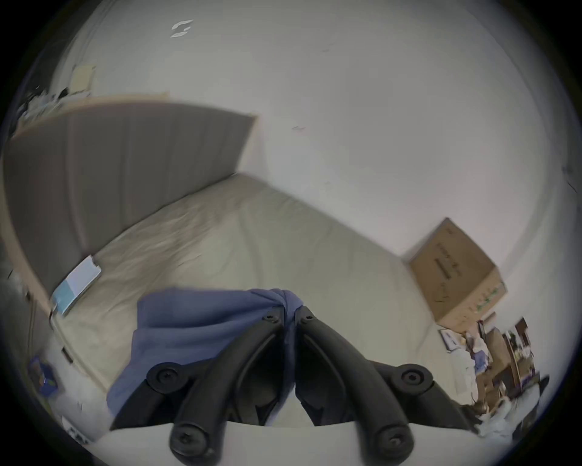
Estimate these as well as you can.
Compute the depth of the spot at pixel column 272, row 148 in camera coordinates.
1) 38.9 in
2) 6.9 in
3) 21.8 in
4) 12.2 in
1) 38.9 in
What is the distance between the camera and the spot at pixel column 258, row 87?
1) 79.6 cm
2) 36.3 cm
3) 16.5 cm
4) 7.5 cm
1) 79.6 cm
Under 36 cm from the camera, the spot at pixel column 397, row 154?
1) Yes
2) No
2) No
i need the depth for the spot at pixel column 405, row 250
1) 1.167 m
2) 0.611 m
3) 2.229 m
1) 1.167 m
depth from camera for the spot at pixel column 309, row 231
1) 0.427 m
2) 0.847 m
2) 0.847 m
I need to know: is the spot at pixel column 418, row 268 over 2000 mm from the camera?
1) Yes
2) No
2) No
